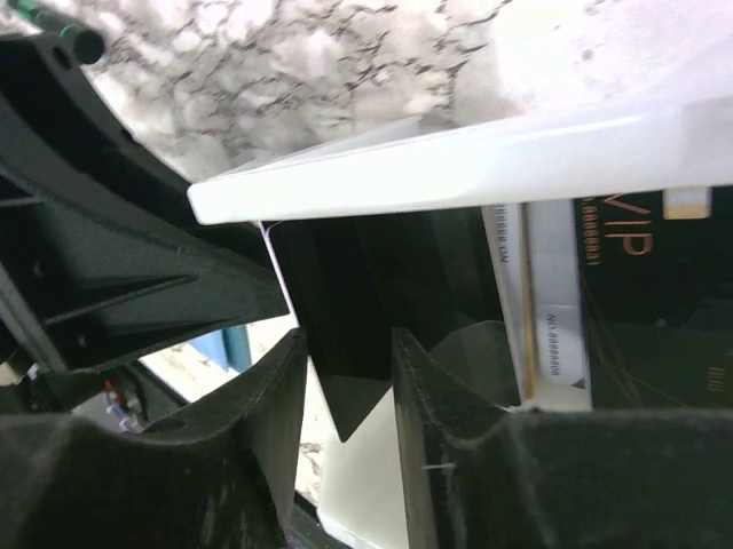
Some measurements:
<question>At what distance from the camera does point (711, 399) appear, in cm? Answer in a sentence.</question>
<answer>The depth is 12.1 cm.</answer>
<question>At what distance from the camera does point (424, 418) appear, in cm? Answer in a sentence.</question>
<answer>The depth is 7.7 cm.</answer>
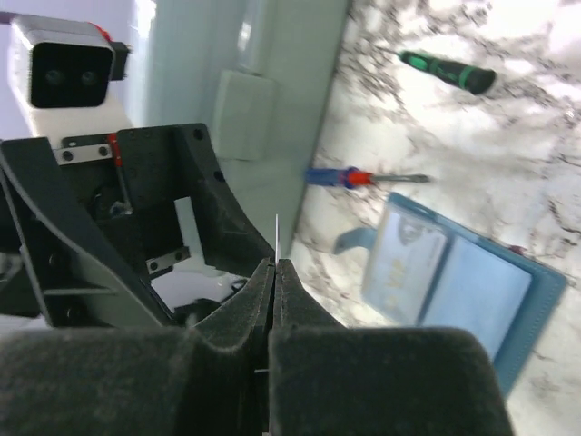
<question>At what distance from the camera does point (125, 145) appear, in cm? Answer in a sentence.</question>
<answer>The depth is 21.7 cm.</answer>
<question>At what distance from the camera does point (393, 200) appear, in cm? Answer in a sentence.</question>
<answer>The depth is 33.0 cm.</answer>
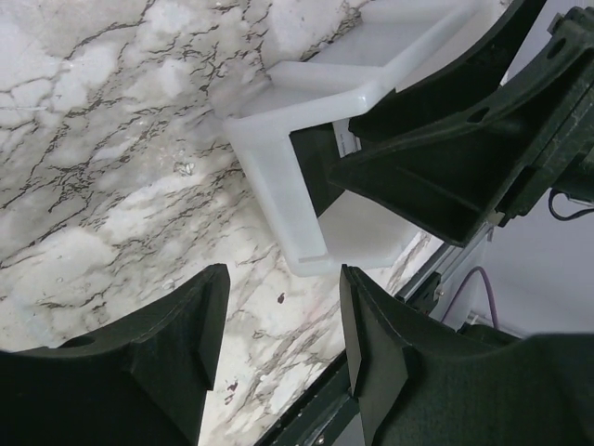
<question>At what distance from the camera does point (173, 387) appear, in cm? Answer in a sentence.</question>
<answer>The depth is 8.6 cm.</answer>
<question>At what distance from the camera does point (246, 30) appear, in cm? Answer in a sentence.</question>
<answer>The depth is 19.4 cm.</answer>
